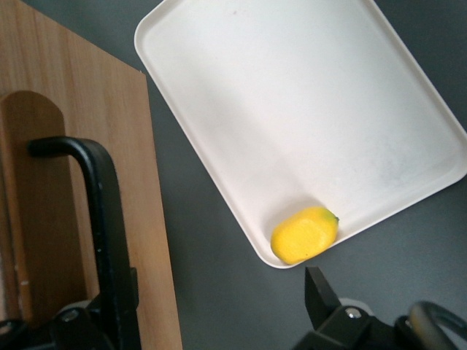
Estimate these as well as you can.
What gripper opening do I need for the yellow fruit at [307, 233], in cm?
4.9 cm
